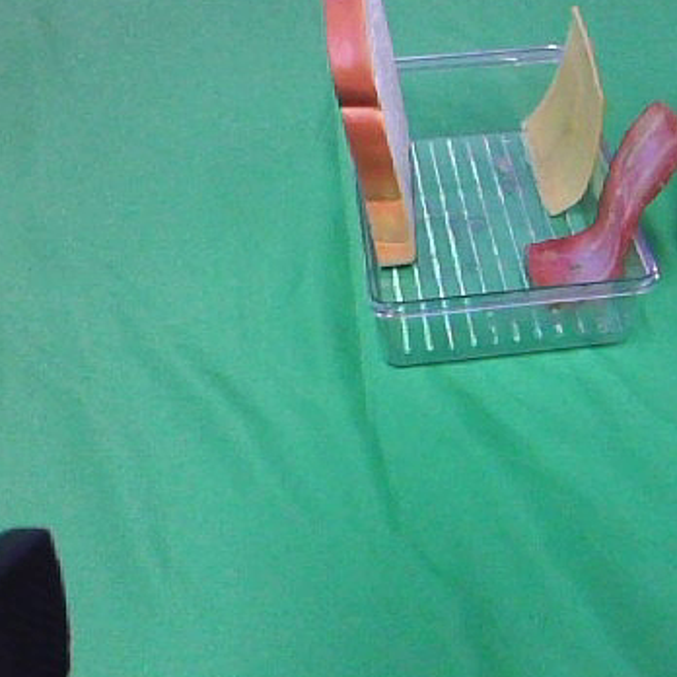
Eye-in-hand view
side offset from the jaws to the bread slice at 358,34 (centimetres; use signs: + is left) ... 3.3
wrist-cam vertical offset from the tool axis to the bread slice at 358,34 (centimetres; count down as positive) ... -4.8
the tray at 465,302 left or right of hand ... right
